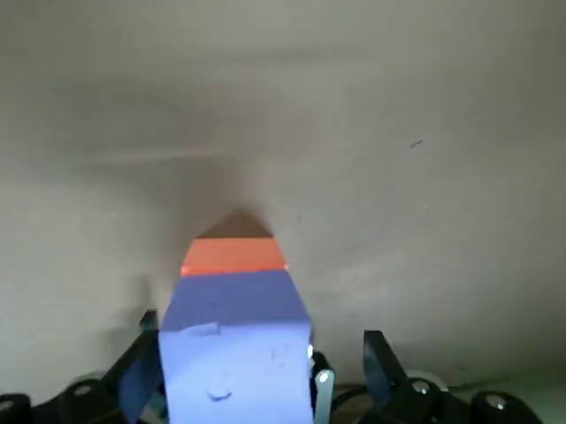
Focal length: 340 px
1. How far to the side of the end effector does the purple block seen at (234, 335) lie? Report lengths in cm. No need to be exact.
left by 1 cm
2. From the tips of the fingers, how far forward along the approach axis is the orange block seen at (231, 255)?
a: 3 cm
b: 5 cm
b: 5 cm
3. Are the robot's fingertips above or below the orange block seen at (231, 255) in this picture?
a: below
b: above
a: below
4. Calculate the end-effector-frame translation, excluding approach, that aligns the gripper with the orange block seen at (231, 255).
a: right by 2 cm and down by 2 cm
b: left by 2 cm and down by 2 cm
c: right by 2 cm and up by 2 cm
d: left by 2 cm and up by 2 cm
d: left by 2 cm and up by 2 cm
